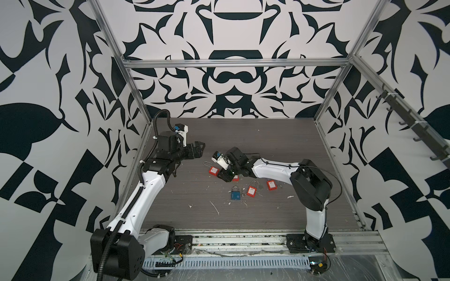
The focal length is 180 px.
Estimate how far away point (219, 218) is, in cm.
82.9
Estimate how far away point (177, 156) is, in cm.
65.3
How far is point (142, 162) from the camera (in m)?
0.578
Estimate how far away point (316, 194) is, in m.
0.505
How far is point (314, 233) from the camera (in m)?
0.634
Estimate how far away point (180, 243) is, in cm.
75.3
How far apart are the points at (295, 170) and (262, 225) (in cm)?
41.1
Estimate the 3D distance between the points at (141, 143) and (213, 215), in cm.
69.0
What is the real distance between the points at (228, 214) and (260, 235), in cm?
16.6
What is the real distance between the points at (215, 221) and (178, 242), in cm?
17.6
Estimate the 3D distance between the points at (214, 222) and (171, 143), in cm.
44.6
